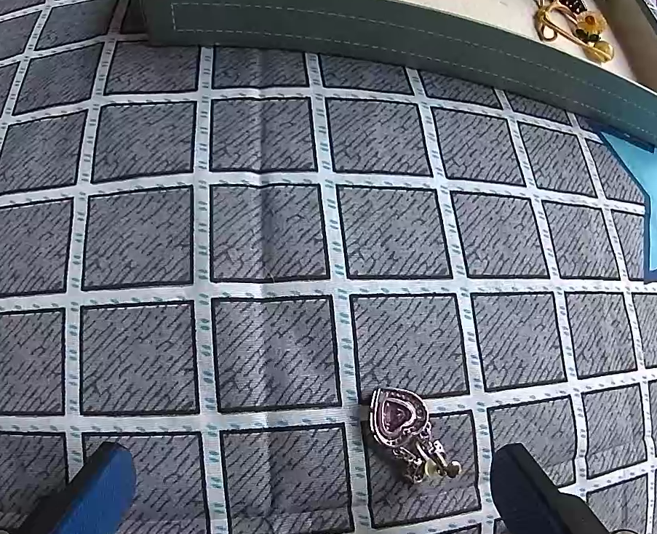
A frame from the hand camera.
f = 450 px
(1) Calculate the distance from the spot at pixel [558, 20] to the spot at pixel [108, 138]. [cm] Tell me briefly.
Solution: Best guess: 25 cm.
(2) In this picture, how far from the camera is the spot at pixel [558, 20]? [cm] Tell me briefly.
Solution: Approximately 22 cm.
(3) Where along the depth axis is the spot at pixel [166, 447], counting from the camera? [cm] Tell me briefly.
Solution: Around 12 cm.
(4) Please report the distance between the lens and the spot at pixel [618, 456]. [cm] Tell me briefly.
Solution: Its depth is about 14 cm.
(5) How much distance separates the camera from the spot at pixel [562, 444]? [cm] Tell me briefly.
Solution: It's 13 cm away.
